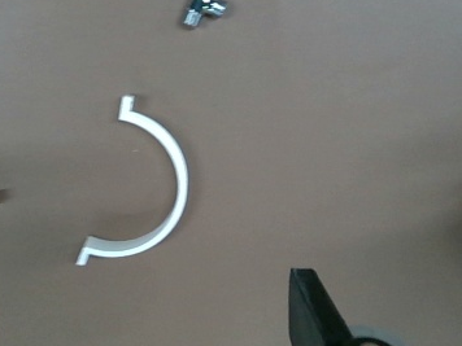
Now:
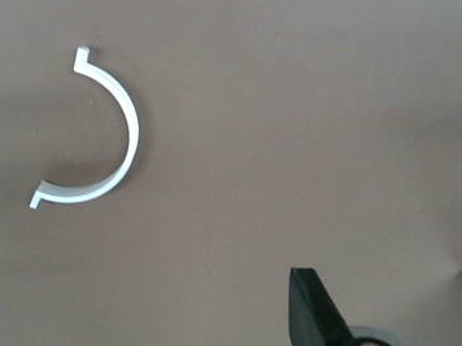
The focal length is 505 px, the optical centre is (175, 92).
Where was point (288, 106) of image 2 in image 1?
[338, 142]
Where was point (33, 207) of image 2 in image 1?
[80, 264]
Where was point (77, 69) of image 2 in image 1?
[121, 118]
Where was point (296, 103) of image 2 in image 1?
[345, 138]
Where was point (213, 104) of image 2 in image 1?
[261, 144]
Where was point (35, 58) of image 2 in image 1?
[78, 110]
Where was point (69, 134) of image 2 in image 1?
[115, 184]
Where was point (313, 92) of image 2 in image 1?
[362, 126]
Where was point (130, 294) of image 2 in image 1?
out of view
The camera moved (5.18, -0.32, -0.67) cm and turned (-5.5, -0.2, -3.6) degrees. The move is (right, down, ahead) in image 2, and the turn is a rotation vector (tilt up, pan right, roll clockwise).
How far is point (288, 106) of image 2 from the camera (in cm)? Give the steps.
Match in image 1: (338, 142)
Lens distortion: small
With the camera's turn undone = (338, 142) rotated by (5.5, 0.2, 3.6) degrees = (337, 104)
Disparity in x = 337 − 288 = 49 px
Pixels from centre = 337 − 175 = 162 px
Depth = (focal length × move right − pixels from centre × move ahead) ÷ disparity = (505 × 5.18 − 162 × (-0.67)) ÷ 49 = (2615.9 − (-108.54)) ÷ 49 = 2724.44 ÷ 49 = 55.6 cm
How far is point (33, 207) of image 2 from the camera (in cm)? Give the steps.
Match in image 1: (80, 264)
Lens distortion: small
With the camera's turn undone = (80, 264) rotated by (5.5, 0.2, 3.6) degrees = (76, 205)
Disparity in x = 76 − 33 = 43 px
Pixels from centre = 76 − 175 = -99 px
Depth = (focal length × move right − pixels from centre × move ahead) ÷ disparity = (505 × 5.18 − (-99) × (-0.67)) ÷ 43 = (2615.9 − 66.33) ÷ 43 = 2549.57 ÷ 43 = 59.3 cm
